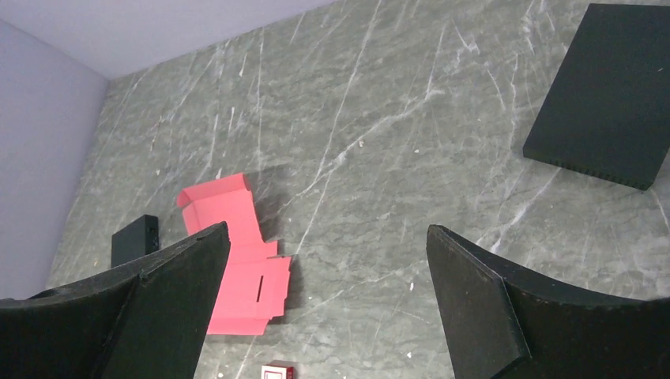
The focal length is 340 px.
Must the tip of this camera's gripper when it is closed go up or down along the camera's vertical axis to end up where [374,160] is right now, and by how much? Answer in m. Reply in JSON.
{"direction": "up", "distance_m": 0.053}

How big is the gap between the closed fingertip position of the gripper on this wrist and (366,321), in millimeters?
264

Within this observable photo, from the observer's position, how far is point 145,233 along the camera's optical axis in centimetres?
58.7

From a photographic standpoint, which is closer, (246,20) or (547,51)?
(547,51)

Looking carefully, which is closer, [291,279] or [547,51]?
[547,51]

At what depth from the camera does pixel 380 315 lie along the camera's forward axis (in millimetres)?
373

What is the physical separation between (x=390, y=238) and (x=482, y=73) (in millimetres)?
217

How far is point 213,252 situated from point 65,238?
873 mm

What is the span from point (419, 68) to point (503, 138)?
0.471ft

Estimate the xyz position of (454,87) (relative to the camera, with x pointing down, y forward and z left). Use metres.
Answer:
(-0.119, 0.404, -0.134)

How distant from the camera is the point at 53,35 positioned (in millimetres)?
766

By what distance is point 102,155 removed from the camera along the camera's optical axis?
0.800 meters

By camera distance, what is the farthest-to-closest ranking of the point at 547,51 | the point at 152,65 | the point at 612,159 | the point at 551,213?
the point at 152,65 → the point at 547,51 → the point at 551,213 → the point at 612,159

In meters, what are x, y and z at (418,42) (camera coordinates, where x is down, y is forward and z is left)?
(-0.191, 0.447, -0.101)

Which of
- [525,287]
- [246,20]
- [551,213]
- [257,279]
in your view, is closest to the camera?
[525,287]

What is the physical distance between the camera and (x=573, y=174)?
0.320m

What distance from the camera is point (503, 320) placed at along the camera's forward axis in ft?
0.261

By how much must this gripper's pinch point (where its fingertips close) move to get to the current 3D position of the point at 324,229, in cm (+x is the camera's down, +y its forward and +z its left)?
(3.4, 28.9, 1.6)

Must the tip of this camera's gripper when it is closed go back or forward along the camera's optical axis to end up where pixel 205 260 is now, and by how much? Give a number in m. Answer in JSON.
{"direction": "back", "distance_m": 0.025}

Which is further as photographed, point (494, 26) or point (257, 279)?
point (257, 279)

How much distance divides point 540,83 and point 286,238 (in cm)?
35.1

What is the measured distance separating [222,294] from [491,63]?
456 millimetres

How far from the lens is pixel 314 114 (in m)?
0.501

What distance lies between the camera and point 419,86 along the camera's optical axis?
42.7 cm

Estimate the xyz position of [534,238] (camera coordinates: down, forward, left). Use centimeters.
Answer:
(4.8, 32.1, -18.2)

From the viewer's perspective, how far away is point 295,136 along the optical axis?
20.00 inches

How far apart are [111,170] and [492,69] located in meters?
0.783
